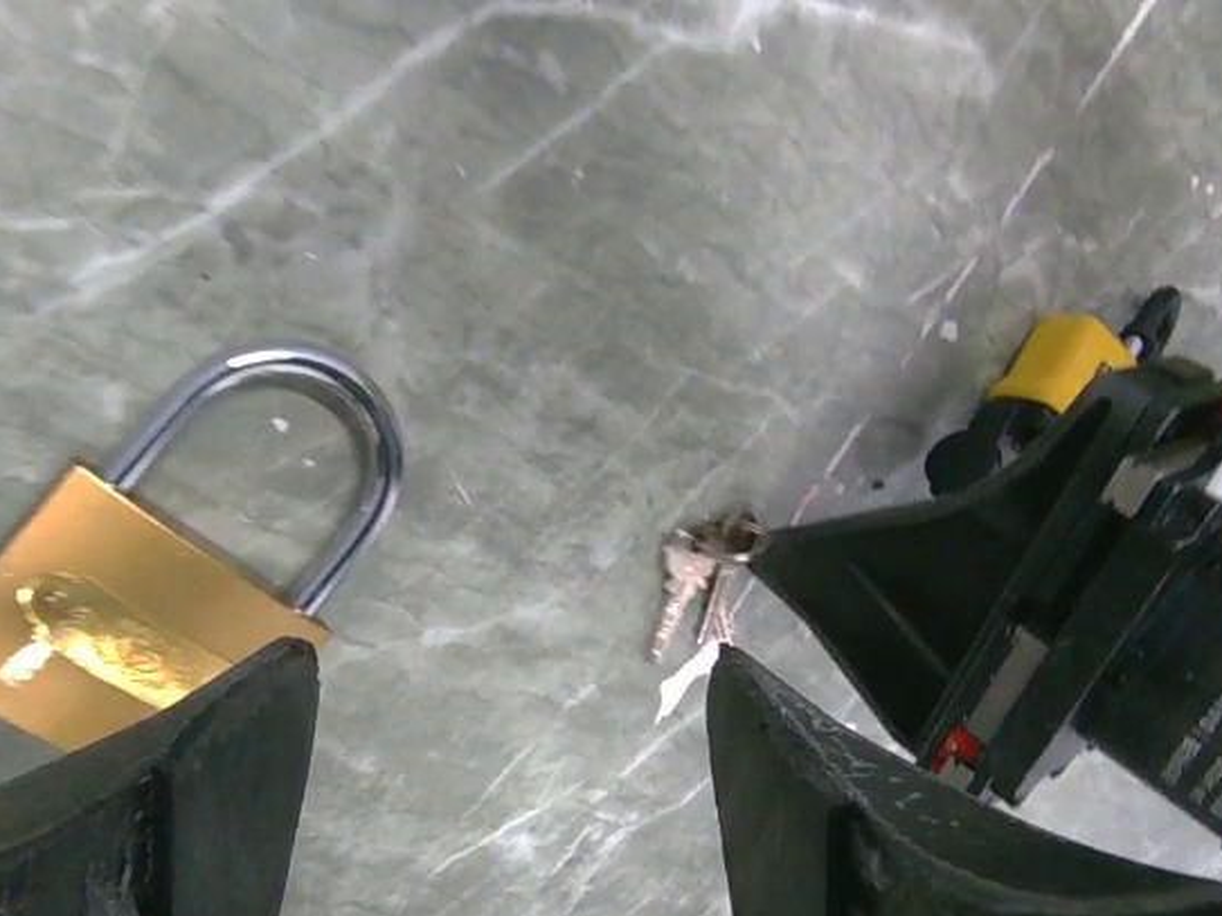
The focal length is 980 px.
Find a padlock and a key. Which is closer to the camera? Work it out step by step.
Padlock: at (106, 617), depth: about 19.5 cm
Key: at (689, 563), depth: about 28.6 cm
Compare the depths: 19.5 < 28.6
Answer: padlock
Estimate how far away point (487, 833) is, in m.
0.285
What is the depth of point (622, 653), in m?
0.285
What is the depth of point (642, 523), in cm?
27.2
